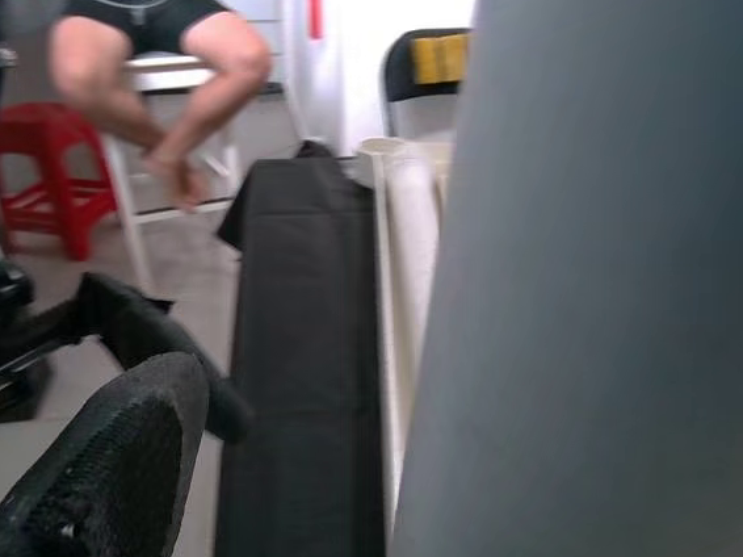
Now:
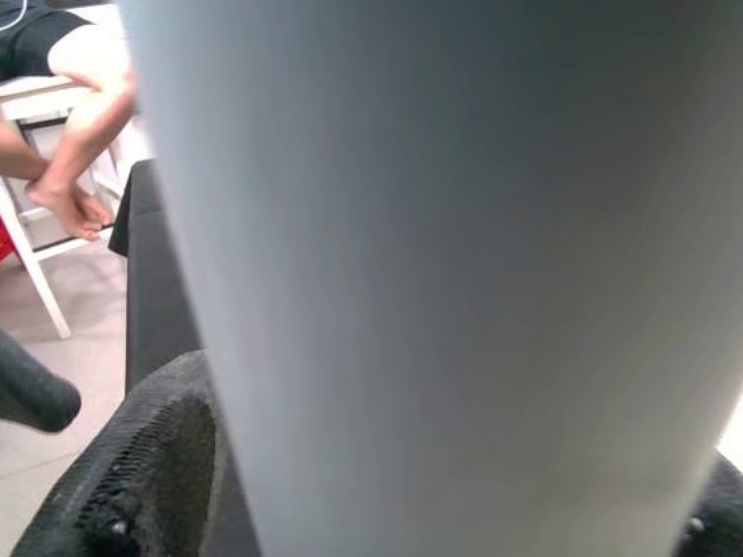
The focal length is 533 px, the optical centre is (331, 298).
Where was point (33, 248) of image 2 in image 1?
[136, 211]
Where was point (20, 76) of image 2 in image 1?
[155, 52]
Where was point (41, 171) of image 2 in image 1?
[157, 141]
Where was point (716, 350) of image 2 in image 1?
out of view
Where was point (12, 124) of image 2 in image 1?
[141, 94]
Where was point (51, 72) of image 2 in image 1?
[183, 52]
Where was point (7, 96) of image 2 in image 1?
[140, 68]
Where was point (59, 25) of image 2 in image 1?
[200, 8]
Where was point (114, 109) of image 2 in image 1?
[234, 95]
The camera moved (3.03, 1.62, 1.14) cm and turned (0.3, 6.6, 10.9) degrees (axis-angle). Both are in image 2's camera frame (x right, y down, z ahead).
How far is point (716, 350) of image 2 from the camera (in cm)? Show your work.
Same point in image 1: out of view, so can't triangulate
Depth: about 5.0 cm
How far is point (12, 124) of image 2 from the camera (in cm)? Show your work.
Same point in image 1: (141, 94)
Lens distortion: small
Corrected for the turn = (141, 94) rotated by (-0.3, -6.6, -10.9) degrees = (32, 134)
Shift in x = 32 - 12 = 20 px
Pixels from centre = 32 - 331 = -299 px
Depth = (focal length * move right - pixels from centre * move ahead) / shift = (533 * 3.03 - (-299) * 1.14) / 20 = (1614.99 - (-340.86)) / 20 = 1955.85 / 20 = 97.8 cm
